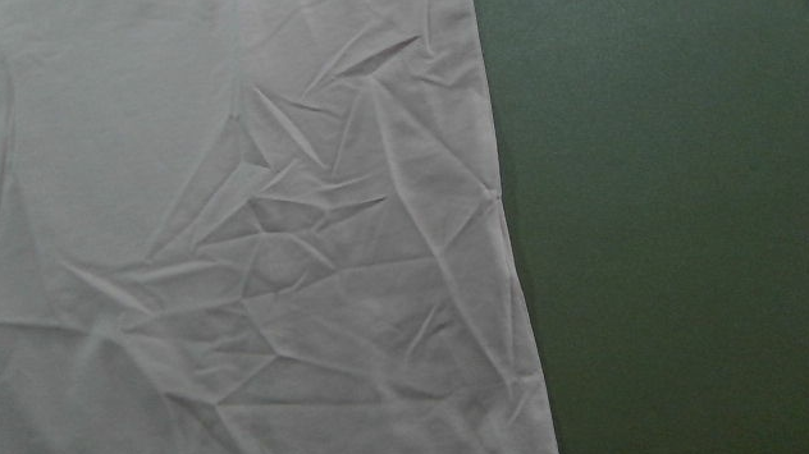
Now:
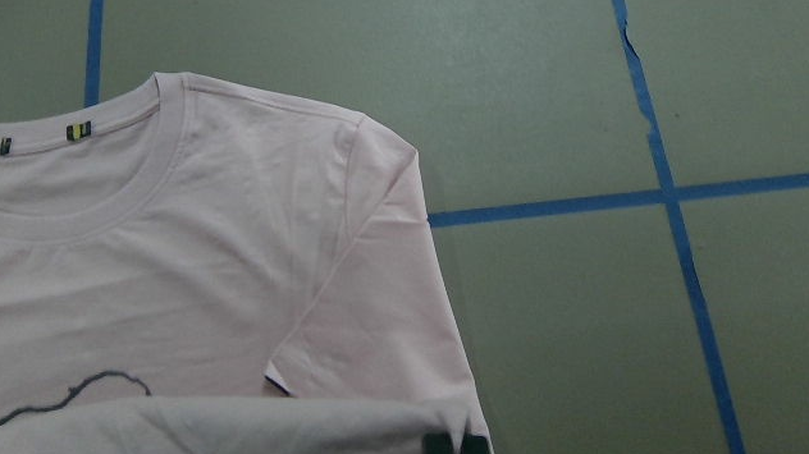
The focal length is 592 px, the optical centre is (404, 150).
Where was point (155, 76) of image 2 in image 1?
out of view
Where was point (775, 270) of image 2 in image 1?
out of view
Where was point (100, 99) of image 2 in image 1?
out of view
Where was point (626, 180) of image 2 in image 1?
out of view
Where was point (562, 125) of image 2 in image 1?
out of view
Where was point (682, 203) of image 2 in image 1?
out of view
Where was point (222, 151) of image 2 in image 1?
out of view
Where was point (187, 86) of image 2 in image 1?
out of view
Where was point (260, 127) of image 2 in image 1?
out of view
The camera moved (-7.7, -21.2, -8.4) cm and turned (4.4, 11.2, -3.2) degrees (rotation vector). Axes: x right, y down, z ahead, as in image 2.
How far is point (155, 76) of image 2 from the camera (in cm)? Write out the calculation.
Match in image 1: out of view, so can't triangulate
Depth by eye: about 42.5 cm
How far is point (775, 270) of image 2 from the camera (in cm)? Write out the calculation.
Match in image 1: out of view, so can't triangulate
Depth by eye: about 39.1 cm
